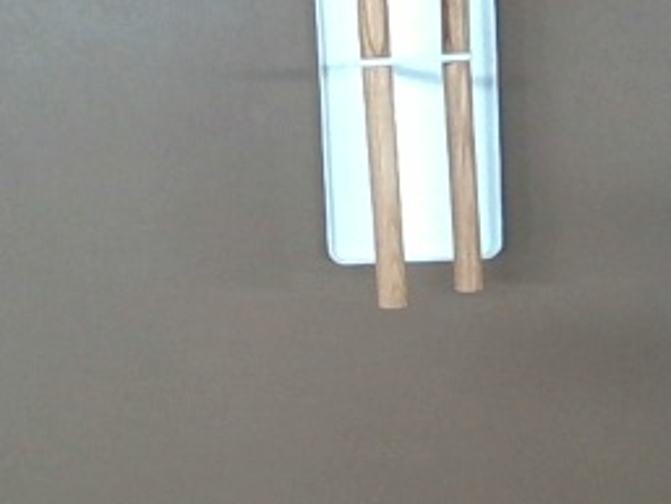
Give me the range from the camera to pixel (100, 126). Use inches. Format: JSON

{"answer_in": 24.5}

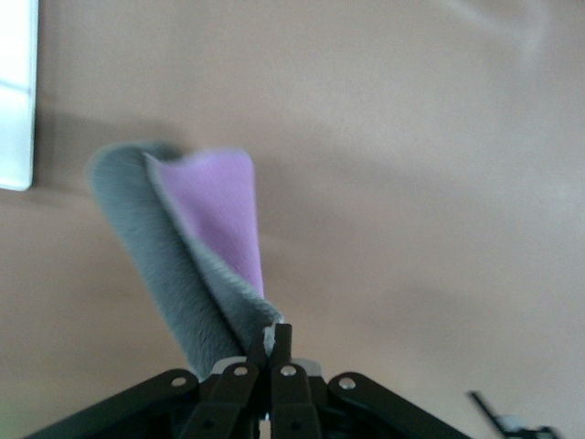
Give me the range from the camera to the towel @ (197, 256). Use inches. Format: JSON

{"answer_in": 8.0}

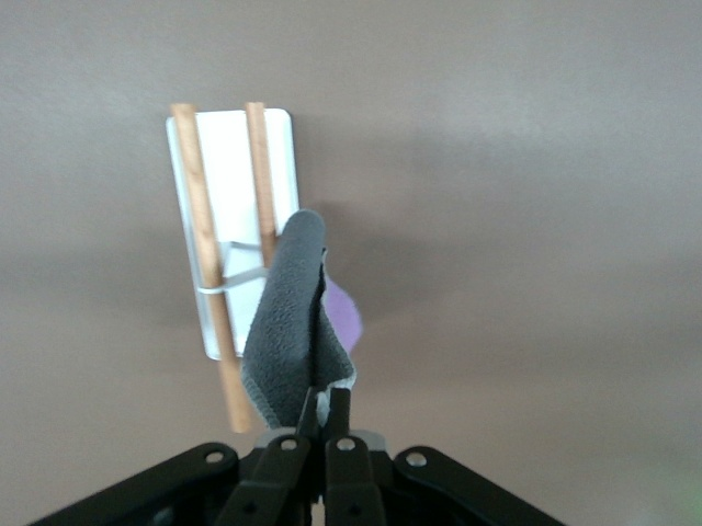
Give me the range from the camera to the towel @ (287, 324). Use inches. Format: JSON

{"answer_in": 7.2}

